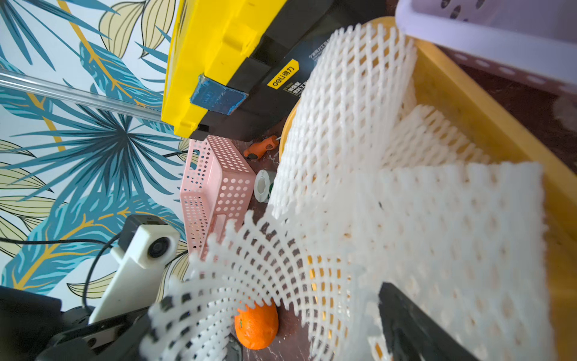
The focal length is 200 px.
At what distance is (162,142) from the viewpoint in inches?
30.89

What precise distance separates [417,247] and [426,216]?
0.014 m

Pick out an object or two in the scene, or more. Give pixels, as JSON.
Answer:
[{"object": "foam net", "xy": [250, 281]}]

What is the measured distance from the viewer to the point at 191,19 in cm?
17.5

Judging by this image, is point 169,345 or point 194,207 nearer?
point 169,345

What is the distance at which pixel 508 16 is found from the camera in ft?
0.463

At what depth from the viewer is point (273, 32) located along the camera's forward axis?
6.64 inches

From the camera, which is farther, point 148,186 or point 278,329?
point 148,186

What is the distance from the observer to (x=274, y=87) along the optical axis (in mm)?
264

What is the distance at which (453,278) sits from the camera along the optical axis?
8.4 centimetres

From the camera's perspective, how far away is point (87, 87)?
2.089 ft

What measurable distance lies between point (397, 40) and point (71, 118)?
907 mm

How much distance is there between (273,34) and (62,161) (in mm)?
792

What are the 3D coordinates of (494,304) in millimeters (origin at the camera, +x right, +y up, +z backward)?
(81, -45, -77)

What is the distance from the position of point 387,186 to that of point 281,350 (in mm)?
326

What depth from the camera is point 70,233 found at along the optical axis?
0.589 m

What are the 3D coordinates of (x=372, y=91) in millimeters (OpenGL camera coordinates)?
(54, 49, -124)
